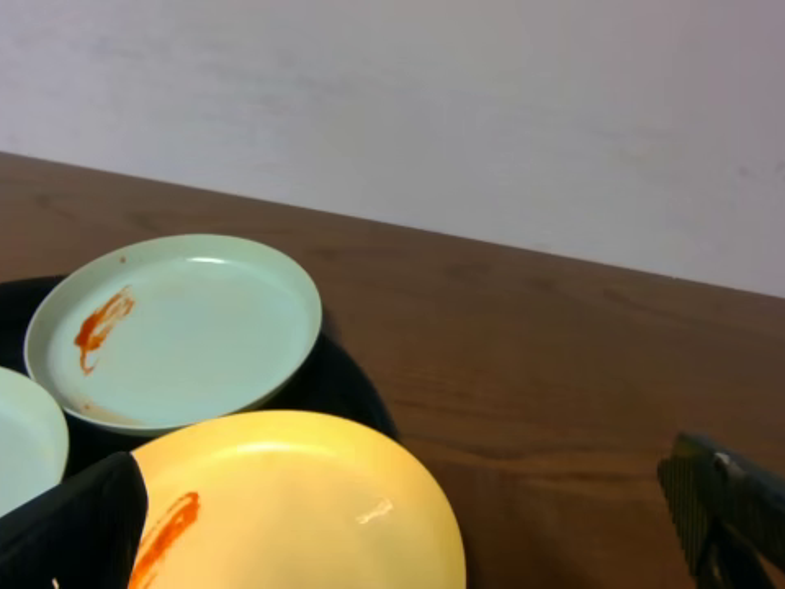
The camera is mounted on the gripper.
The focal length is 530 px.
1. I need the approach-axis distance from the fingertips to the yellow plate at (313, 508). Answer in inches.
about 4.8 inches
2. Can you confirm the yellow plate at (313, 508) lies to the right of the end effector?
no
